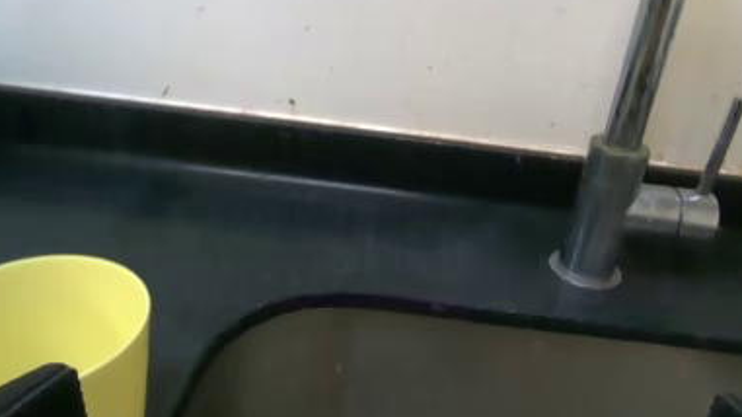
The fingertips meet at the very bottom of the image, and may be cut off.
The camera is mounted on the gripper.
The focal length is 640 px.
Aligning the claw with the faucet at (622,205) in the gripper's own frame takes 13.9 cm to the right and 12.3 cm down.
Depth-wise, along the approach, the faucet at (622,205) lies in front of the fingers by 28.2 cm.
